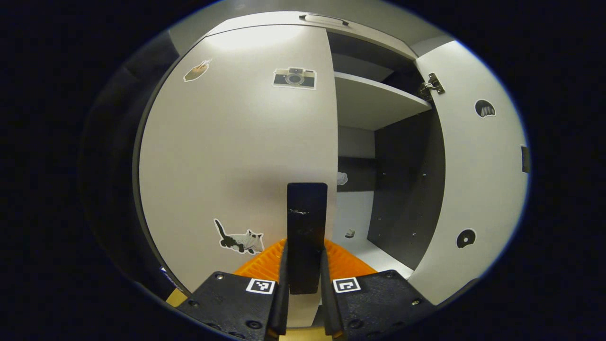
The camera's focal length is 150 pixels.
For this image, determine the depth of the surface at (219, 210).
=> Estimated at 5.3 in.
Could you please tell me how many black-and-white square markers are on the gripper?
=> Two markers
What distance separates the spot at (374, 99) from the camera?
=> Close to 9.7 in.
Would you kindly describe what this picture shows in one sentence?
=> A black and orange robot gripper is in front of a pale cabinet with stickers on its doors, one of which is open to show a dark interior with a light shelf.
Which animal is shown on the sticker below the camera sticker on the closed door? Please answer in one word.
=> Cat
